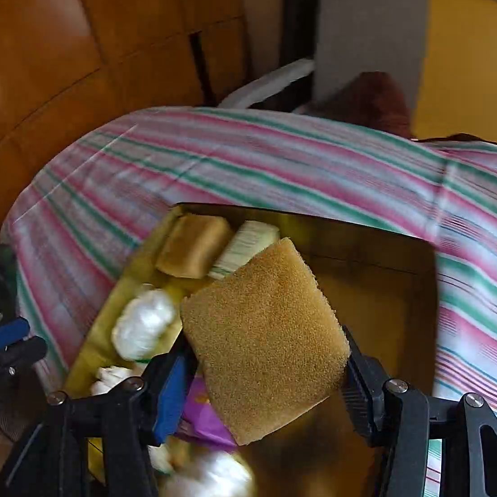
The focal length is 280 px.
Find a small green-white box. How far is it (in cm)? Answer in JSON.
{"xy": [246, 246], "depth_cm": 25.2}
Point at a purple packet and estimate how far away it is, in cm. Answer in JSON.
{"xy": [206, 420], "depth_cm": 16.6}
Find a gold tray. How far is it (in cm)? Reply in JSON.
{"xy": [392, 253], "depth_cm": 23.9}
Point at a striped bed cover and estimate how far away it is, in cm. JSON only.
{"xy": [311, 154], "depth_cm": 38.8}
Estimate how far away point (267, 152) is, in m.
0.407
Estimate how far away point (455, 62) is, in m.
0.496
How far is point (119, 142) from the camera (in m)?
0.549
